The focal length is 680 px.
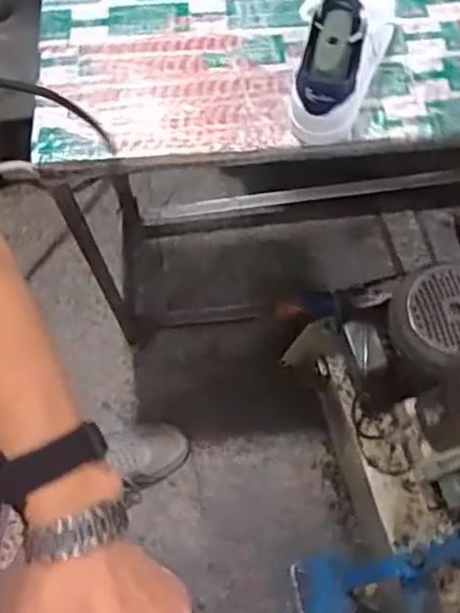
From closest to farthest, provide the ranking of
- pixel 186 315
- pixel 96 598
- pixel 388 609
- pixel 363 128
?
pixel 96 598, pixel 363 128, pixel 388 609, pixel 186 315

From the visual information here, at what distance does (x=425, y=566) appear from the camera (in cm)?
100.3

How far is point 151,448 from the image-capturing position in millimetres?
1324

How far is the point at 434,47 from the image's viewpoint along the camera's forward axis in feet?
2.79

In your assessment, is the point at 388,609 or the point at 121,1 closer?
the point at 121,1

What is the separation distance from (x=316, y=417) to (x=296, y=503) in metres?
0.17

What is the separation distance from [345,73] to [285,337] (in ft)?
2.45

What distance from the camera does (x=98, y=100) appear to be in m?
0.84

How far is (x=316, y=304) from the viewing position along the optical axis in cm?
136.7

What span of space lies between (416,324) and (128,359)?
0.70 meters

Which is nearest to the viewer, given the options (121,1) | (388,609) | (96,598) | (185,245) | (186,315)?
(96,598)

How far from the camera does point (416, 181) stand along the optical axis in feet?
4.86

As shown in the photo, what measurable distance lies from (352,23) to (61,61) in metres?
0.38

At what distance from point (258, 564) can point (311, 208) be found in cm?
74.6

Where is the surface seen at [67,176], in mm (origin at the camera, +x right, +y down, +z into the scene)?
(-199, -161, 817)

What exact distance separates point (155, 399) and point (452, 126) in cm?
84.9

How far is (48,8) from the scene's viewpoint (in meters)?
0.89

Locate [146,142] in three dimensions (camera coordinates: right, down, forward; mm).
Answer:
(-103, -204, 820)

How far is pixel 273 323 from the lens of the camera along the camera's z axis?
139.0cm

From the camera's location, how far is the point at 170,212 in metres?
1.52

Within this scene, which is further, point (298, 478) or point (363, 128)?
point (298, 478)

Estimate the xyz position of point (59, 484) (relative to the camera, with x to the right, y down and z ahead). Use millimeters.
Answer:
(-96, 100, 397)

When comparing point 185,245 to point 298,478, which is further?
point 185,245
